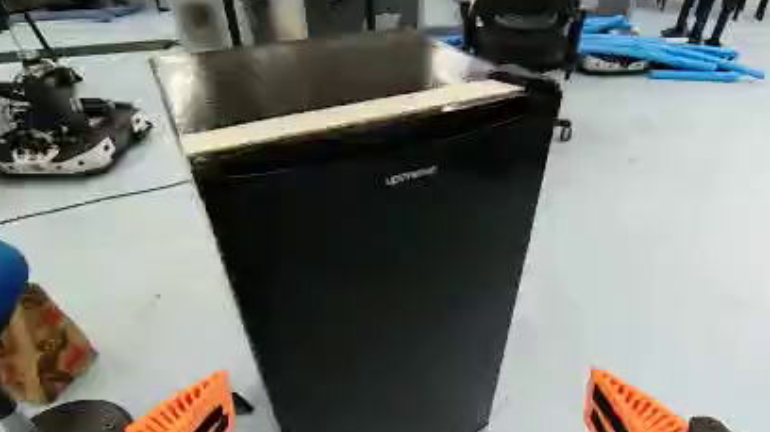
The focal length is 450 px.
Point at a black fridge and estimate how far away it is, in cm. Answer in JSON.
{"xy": [425, 216], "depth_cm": 57.5}
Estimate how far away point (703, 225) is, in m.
1.745
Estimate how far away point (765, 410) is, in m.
1.119
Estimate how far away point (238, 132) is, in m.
0.470
